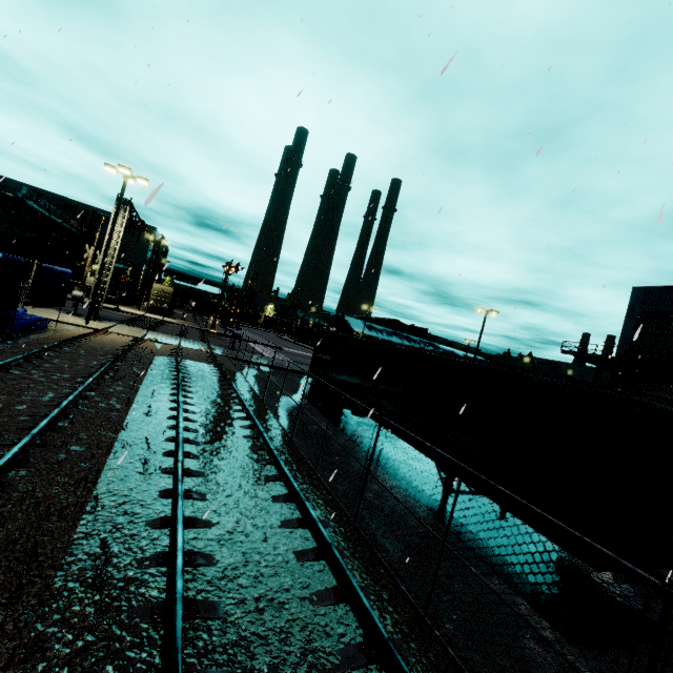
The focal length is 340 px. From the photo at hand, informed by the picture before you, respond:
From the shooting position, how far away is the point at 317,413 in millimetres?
15820

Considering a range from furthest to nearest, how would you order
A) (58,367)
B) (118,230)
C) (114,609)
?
1. (118,230)
2. (58,367)
3. (114,609)

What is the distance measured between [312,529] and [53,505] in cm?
370

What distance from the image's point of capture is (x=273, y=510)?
5.87 m

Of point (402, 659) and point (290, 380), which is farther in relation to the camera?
point (290, 380)

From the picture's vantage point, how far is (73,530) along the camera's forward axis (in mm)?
4355

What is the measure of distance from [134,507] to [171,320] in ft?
143

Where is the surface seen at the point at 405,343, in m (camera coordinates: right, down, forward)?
(13.43, 1.33, 65.62)

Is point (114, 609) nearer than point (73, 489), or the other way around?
point (114, 609)

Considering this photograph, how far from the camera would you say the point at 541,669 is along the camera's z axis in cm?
454

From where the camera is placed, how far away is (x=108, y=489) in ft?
17.6

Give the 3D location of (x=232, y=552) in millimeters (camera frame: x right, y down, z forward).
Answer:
(-1410, 2943, 4582)

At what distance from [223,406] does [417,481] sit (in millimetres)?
6744

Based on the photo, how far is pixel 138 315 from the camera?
38.5 m

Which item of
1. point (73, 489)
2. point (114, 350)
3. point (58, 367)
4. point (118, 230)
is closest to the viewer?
point (73, 489)

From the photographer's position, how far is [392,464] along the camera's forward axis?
11469mm

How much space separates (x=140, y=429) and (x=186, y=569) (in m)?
4.77

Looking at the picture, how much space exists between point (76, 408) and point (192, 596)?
6.22 metres

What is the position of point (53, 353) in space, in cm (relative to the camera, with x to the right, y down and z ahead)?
(-1020, 62, 1211)

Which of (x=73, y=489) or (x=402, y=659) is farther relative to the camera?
(x=73, y=489)

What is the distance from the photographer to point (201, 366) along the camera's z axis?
17344 mm

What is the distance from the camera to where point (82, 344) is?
15000 millimetres

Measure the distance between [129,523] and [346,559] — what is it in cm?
313
